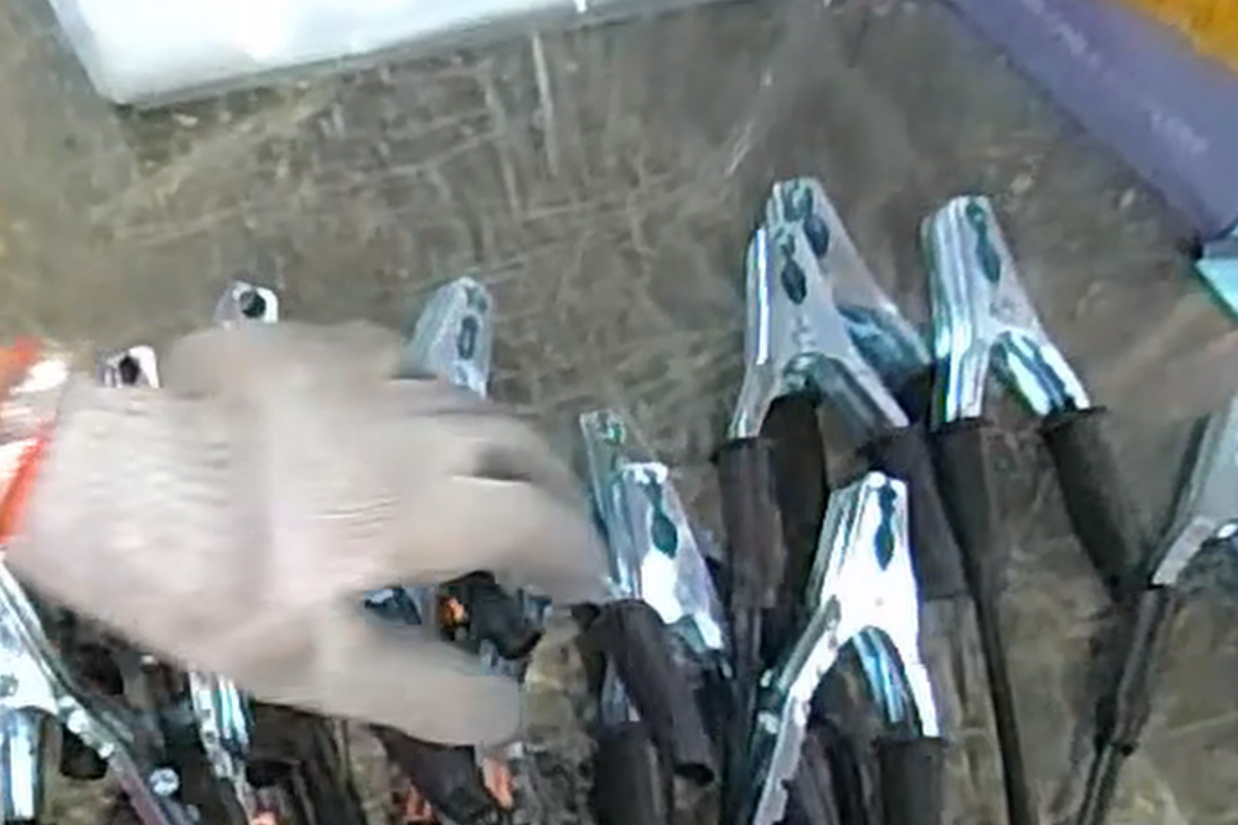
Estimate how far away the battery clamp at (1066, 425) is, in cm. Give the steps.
Edges: (923, 227), (1127, 625)
Physical size ≈ 16.4 cm
Apparent size = √((1127 - 923)² + (625 - 227)²) = 447 px
Focal length ≈ 1430 px
Depth = focal length × physical size / apparent size = 1430 × 16.4 / 447 = 52.5 cm
